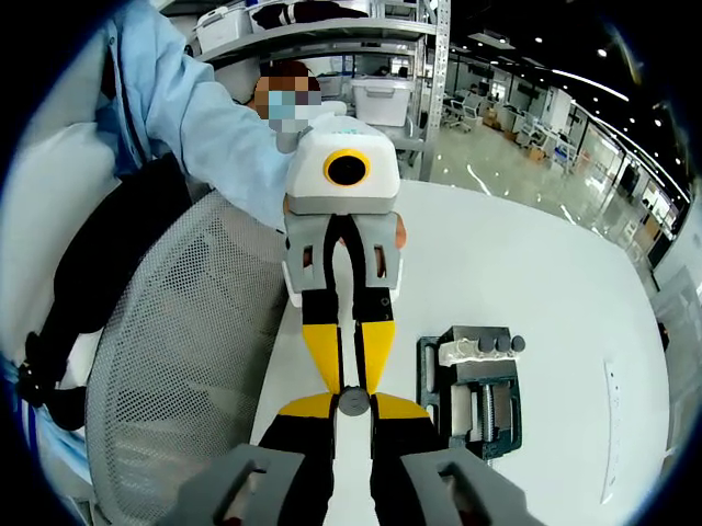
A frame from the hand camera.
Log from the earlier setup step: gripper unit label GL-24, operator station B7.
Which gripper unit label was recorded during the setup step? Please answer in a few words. Gripper unit label GL-24
How far into the scene is the point at x=314, y=233, counting from the camera? 156 mm
From the point at x=242, y=307, how far is the small grey rubber stopper seen at x=351, y=402? 211 mm
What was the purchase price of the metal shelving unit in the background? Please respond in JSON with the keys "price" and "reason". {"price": null, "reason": "The price cannot be determined from the photo."}
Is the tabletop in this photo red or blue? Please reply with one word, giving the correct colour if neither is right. White
Depth to the small grey rubber stopper seen at x=351, y=402, please. 118 mm
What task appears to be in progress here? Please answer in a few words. Passing a small round piece between grippers
